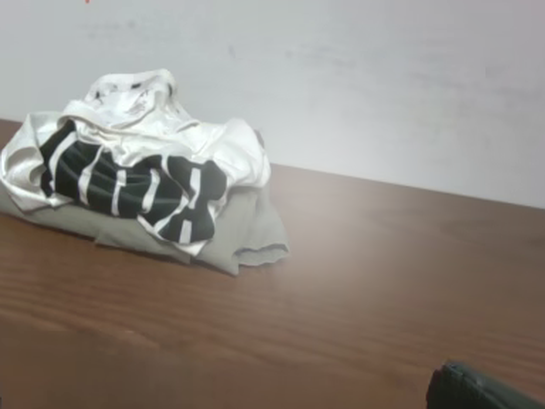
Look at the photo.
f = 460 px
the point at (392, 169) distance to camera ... 0.641 m
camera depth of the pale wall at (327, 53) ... 0.563 m
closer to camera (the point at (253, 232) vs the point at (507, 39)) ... The point at (253, 232)
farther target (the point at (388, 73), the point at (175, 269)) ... The point at (388, 73)
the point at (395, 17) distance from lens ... 0.550 m
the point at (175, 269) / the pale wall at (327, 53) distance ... 0.328 m
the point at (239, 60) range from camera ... 0.561 m
